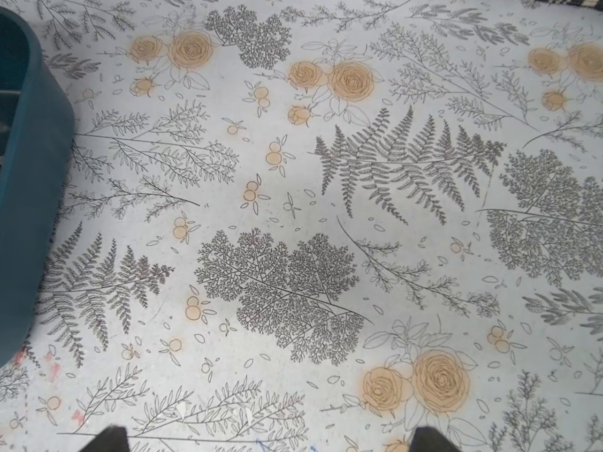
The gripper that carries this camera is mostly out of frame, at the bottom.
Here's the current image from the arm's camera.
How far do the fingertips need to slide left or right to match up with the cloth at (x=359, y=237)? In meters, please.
Roughly 0.067 m right.
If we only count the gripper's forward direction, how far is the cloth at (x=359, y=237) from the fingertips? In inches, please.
Still 6.5 in.
